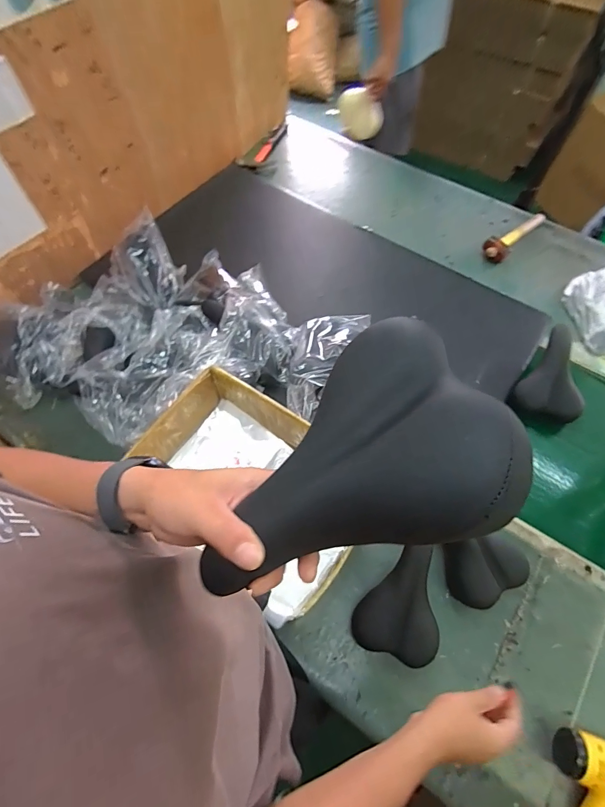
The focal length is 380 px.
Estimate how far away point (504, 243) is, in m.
1.205
